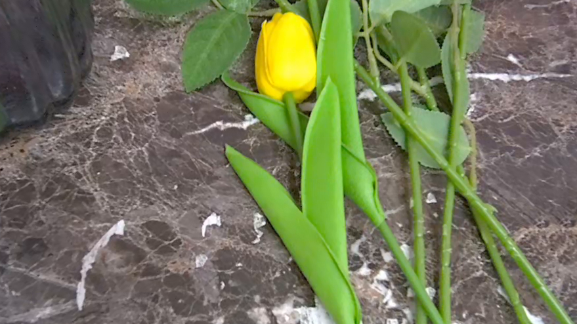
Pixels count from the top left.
<question>How far should the jaws open to grab the yellow tulip at (286, 42) (centimetres)? Format: JSON</question>
<answer>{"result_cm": 3.2}</answer>
